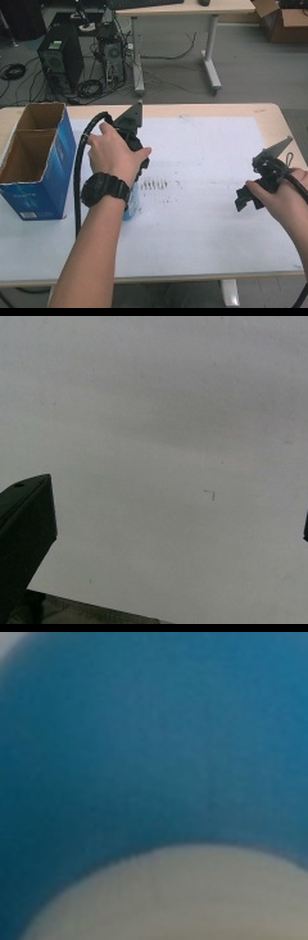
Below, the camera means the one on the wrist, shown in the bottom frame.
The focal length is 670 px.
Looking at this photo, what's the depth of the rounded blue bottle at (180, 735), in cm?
7.3 cm
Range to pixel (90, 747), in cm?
7.2 cm
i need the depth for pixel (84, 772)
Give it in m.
0.072 m
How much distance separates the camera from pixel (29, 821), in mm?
73 mm
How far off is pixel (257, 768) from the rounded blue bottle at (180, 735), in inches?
0.4 in
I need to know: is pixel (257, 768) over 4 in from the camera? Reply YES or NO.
NO
